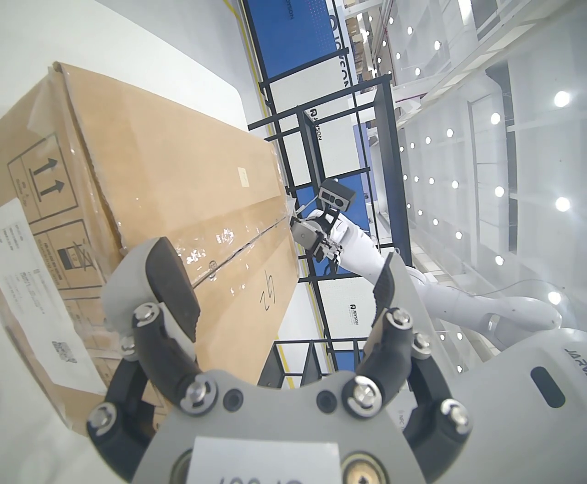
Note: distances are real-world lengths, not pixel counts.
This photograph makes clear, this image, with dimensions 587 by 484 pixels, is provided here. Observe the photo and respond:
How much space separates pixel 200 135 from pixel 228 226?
0.07 meters

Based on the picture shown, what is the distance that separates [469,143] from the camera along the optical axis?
14.793 feet

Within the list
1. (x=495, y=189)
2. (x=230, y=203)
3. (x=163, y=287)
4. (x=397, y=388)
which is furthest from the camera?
(x=495, y=189)

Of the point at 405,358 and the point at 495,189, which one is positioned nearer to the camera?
the point at 405,358

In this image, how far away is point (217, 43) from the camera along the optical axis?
195.5 cm

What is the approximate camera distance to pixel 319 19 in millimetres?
2298

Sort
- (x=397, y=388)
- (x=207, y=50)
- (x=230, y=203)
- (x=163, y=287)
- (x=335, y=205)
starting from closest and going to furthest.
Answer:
(x=397, y=388) < (x=163, y=287) < (x=230, y=203) < (x=335, y=205) < (x=207, y=50)

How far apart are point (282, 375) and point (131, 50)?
7.080ft

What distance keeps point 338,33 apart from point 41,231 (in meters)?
3.31

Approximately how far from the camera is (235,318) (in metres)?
0.18

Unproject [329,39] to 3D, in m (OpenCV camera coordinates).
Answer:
(0.559, -2.335, 2.347)

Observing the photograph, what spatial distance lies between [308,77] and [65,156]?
321.3 cm

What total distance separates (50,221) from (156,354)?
3.39 inches

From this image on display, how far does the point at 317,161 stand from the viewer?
1.17 metres

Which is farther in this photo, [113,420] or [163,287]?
[163,287]

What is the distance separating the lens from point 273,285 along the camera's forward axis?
0.27 m

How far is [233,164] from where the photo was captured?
0.21 m

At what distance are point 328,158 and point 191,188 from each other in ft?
9.60

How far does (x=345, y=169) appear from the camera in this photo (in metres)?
2.77

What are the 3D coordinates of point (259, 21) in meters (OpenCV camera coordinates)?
(-0.248, -2.699, 2.477)

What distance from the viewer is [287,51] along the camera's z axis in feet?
8.28

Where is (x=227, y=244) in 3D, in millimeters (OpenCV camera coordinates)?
(-44, -1, 181)

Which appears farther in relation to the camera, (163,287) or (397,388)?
(163,287)
